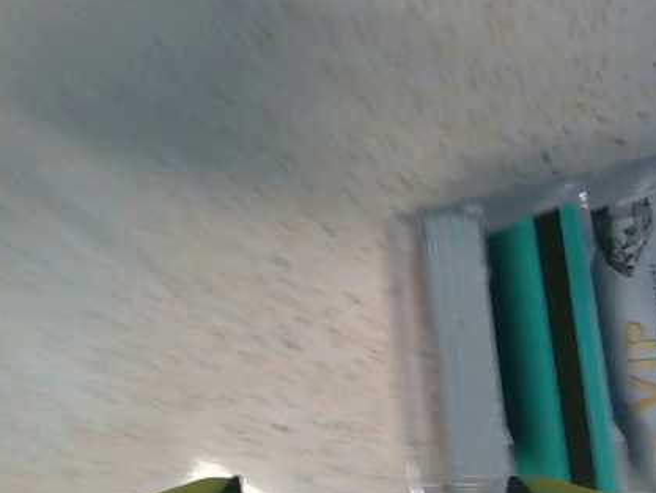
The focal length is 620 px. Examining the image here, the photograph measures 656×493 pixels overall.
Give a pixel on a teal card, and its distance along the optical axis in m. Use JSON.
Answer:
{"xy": [527, 352], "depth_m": 0.193}

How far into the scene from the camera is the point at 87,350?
319 mm

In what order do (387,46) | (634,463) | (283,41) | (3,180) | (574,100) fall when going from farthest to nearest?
(3,180), (283,41), (387,46), (574,100), (634,463)

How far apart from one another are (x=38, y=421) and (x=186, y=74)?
19.5 cm

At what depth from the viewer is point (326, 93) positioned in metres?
0.29

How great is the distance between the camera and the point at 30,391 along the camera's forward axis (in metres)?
0.33

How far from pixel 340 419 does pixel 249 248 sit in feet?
0.29

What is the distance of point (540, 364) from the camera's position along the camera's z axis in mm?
188

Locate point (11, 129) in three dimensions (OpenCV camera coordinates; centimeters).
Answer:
(-18.0, -6.6, 36.6)

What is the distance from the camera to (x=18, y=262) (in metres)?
0.35

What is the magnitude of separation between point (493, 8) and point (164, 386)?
226 mm

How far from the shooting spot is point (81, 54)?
1.158 feet

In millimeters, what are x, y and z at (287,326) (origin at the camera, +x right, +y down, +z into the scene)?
(-18, 36, 276)

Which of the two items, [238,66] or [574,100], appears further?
[238,66]

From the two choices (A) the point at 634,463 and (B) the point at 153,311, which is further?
(B) the point at 153,311

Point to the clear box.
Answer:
[450,369]

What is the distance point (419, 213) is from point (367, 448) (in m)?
0.10

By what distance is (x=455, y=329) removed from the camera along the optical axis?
187 mm

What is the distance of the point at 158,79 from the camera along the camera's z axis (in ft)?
1.08
